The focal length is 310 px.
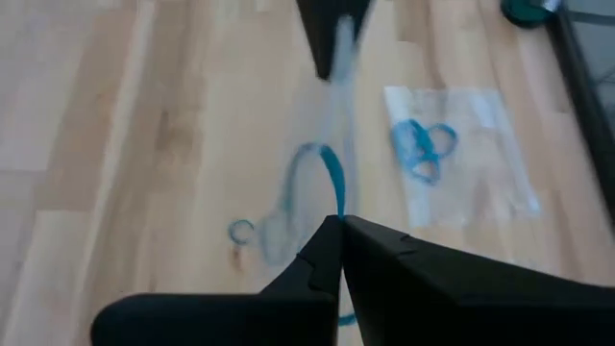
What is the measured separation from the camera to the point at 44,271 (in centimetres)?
25.0

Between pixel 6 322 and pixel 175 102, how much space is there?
0.223 m

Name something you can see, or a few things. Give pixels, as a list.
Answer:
- blue rubber band [332, 173]

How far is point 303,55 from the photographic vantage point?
13.99 inches

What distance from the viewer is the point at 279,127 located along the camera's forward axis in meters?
0.322

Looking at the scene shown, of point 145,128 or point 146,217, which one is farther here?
point 145,128

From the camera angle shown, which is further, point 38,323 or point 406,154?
point 406,154

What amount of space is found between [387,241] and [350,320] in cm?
22.6

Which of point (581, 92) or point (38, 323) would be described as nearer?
point (38, 323)

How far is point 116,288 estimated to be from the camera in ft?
0.835

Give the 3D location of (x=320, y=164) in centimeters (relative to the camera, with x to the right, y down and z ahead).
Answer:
(1.1, -1.0, 31.6)

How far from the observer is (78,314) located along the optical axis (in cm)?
24.4

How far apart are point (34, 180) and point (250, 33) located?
0.839ft

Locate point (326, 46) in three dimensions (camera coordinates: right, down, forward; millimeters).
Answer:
(6, -43, 103)

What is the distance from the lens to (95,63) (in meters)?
0.314

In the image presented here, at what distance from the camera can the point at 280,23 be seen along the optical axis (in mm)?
365

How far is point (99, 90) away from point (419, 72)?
350mm

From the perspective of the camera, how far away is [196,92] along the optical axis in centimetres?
32.1
